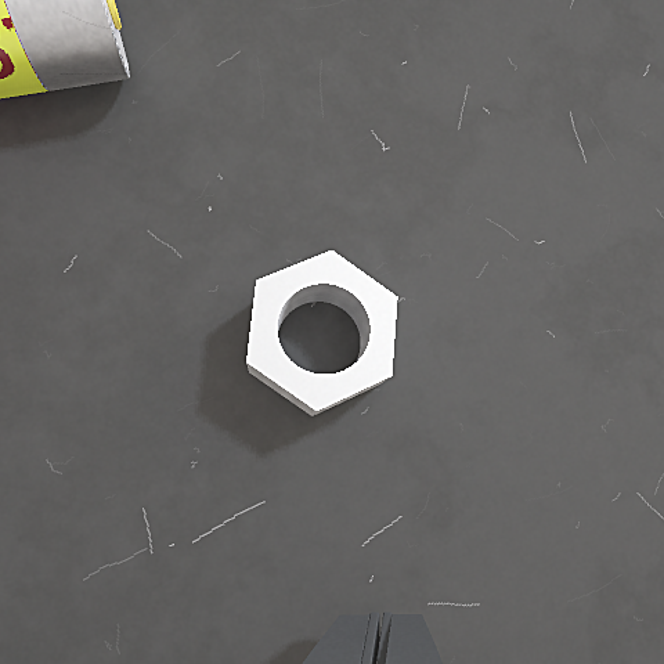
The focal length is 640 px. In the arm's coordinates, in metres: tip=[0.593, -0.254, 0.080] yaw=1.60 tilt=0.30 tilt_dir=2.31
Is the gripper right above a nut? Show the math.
Nut: at (339, 292)
Spot straight below the gripper: (373, 624)
Error right in the image ≈ -0.010 m
Error up in the image ≈ 0.076 m
Image right, in the arm's axes = (cos(yaw), sin(yaw)) = (cos(1.60), sin(1.60)) = (-0.029, 1.000)
Image up, in the arm's axes = (-sin(yaw), cos(yaw)) = (-1.000, -0.029)
Move = error right × image right + error up × image up = -0.010 × (-0.029, 1.000) + 0.076 × (-1.000, -0.029) = (-0.076, -0.012) m
New position = tip + move = (0.593, -0.254) + (-0.076, -0.012) = (0.517, -0.266) m
Distance to move = √((-0.076)² + (-0.012)²) = 0.077 m
Lined up (within 0.02 m)? 0.077 ≥ 0.02, so no
